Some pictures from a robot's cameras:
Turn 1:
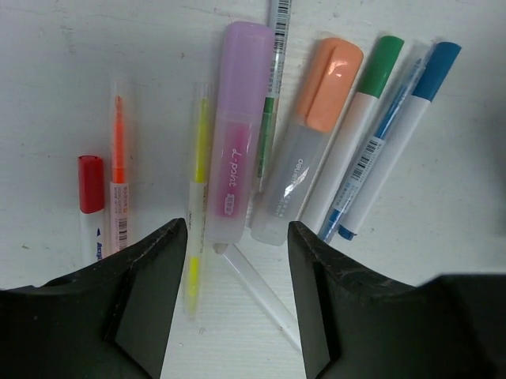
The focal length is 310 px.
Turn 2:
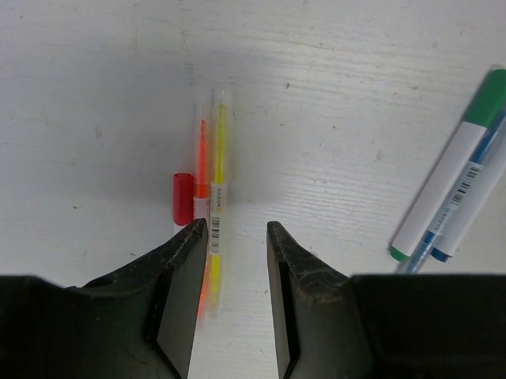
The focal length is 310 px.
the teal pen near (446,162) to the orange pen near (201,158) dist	14cm.
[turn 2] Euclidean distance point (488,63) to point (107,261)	26cm.
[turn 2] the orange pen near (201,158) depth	18cm.
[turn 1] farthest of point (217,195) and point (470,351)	Point (217,195).
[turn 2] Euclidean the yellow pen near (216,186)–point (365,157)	9cm.
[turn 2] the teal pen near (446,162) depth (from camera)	18cm.
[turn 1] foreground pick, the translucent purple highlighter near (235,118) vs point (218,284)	The translucent purple highlighter near (235,118).
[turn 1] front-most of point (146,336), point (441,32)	Point (146,336).
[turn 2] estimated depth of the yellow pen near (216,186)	19cm.
